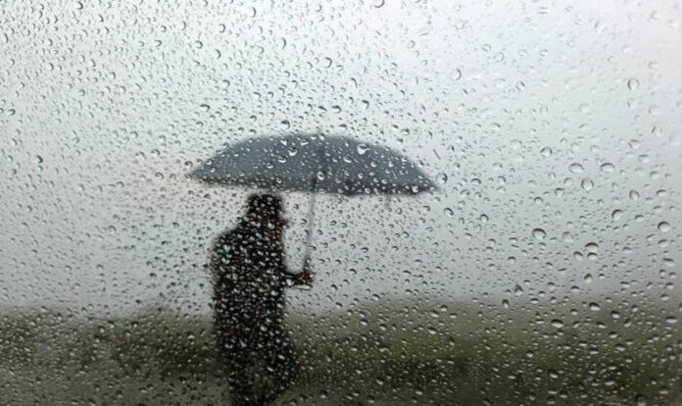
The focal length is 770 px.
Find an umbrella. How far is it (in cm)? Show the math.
Pixel: (314, 168)
Opposite edges: (194, 170), (433, 183)
Size in the image = sqrt((433 - 194)**2 + (183 - 170)**2) = 239 px
Physical size ~ 110.0 cm
Depth = focal length * physical size / size in the image = 770 * 110.0 / 239 = 354.4 cm
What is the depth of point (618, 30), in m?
3.314
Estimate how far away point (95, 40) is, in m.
3.736
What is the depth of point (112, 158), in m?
3.674
